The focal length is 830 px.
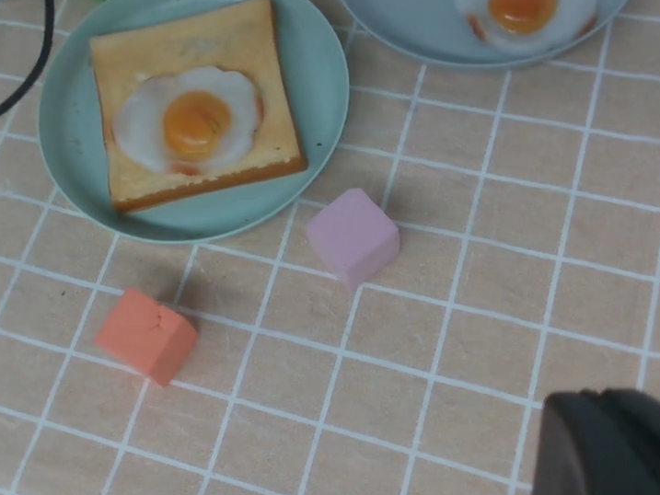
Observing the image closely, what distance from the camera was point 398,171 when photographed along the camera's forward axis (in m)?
0.478

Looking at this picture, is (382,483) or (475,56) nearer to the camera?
(382,483)

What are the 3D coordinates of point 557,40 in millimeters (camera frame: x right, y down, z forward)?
(129, -118, 492)

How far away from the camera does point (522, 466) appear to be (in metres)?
0.412

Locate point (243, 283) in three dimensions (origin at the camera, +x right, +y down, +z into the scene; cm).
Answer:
(-4.8, 2.0, 46.0)

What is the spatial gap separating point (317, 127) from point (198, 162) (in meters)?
0.073

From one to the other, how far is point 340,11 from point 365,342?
0.215m

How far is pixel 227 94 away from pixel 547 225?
0.193 meters

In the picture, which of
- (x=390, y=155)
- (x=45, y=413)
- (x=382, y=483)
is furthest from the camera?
(x=390, y=155)

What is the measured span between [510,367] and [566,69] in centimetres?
18.0

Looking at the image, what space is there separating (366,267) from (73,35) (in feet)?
0.787

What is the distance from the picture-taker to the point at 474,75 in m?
0.498

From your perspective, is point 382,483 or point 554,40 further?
point 554,40

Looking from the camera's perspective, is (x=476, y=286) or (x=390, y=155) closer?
(x=476, y=286)

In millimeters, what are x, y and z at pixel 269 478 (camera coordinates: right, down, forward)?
(-31, 117, 419)

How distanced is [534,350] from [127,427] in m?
0.214

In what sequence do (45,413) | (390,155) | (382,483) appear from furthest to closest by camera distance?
(390,155) > (45,413) > (382,483)

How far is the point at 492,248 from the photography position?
455 mm

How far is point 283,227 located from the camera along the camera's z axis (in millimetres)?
471

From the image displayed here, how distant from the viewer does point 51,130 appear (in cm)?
49.7

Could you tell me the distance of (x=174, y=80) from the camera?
1.597ft

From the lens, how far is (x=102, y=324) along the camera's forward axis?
45.8 centimetres

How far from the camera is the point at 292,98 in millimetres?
500
